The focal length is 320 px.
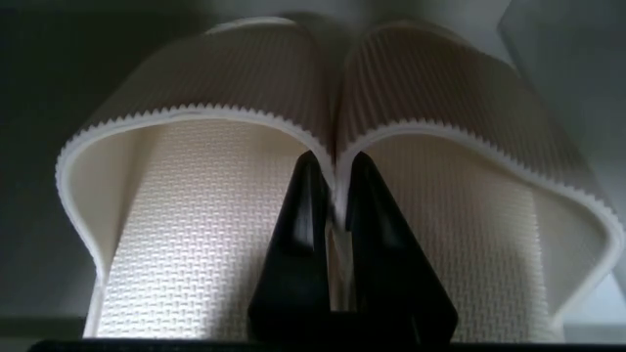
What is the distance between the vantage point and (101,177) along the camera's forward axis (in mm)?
132

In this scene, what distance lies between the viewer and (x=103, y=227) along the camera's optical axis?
0.439 feet

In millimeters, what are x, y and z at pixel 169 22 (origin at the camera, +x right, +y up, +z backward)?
(-115, 123, -260)

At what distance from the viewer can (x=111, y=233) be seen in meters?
0.137

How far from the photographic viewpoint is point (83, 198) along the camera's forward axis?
123 millimetres

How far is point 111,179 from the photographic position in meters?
0.137

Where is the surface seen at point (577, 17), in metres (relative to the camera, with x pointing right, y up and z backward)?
(0.148, 0.088, -0.181)

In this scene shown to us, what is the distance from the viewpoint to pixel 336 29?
0.902 ft

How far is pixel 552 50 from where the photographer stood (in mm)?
200

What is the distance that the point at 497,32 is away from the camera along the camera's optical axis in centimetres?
26.1

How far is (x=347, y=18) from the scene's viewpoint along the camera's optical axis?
270 mm

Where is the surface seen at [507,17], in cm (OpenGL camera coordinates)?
(15.0, 12.1, -24.8)
